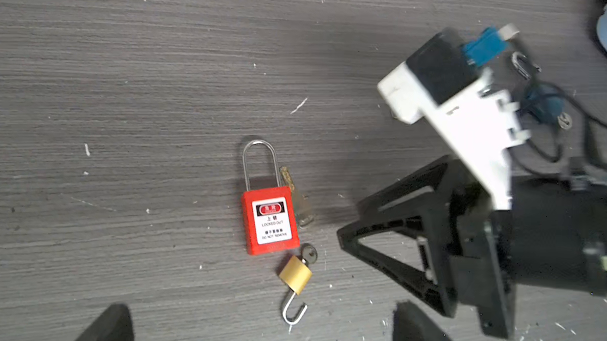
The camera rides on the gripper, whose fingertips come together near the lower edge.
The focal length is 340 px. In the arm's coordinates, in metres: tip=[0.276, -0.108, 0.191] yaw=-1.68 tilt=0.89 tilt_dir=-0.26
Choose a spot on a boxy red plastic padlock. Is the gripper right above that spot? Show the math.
Boxy red plastic padlock: pixel (268, 204)
Going straight down, the gripper lands at: (210, 304)
Error right in the picture ≈ 0.041 m
Error up in the picture ≈ 0.067 m
Picture right, in the arm's axes = (cos(yaw), sin(yaw)) = (cos(-1.68), sin(-1.68)) = (-0.109, -0.994)
Picture up, in the arm's axes = (-sin(yaw), cos(yaw)) = (0.994, -0.109)
Move = error right × picture right + error up × picture up = 0.041 × (-0.109, -0.994) + 0.067 × (0.994, -0.109) = (0.062, -0.048) m
New position = tip + move = (0.276, -0.108) + (0.062, -0.048) = (0.338, -0.156) m
Length of the move = √(0.062² + (-0.048)²) = 0.078 m
Lined up (within 0.02 m)? 0.078 ≥ 0.02, so no
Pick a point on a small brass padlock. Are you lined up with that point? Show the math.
Small brass padlock: pixel (295, 275)
Going straight down, the gripper lands at: (210, 304)
Error right in the picture ≈ 0.064 m
Error up in the picture ≈ 0.019 m
Picture right, in the arm's axes = (cos(yaw), sin(yaw)) = (cos(-1.68), sin(-1.68)) = (-0.109, -0.994)
Picture up, in the arm's axes = (-sin(yaw), cos(yaw)) = (0.994, -0.109)
Move = error right × picture right + error up × picture up = 0.064 × (-0.109, -0.994) + 0.019 × (0.994, -0.109) = (0.012, -0.066) m
New position = tip + move = (0.276, -0.108) + (0.012, -0.066) = (0.288, -0.174) m
Length of the move = √(0.012² + (-0.066)²) = 0.067 m
Lined up (within 0.02 m)? 0.067 ≥ 0.02, so no
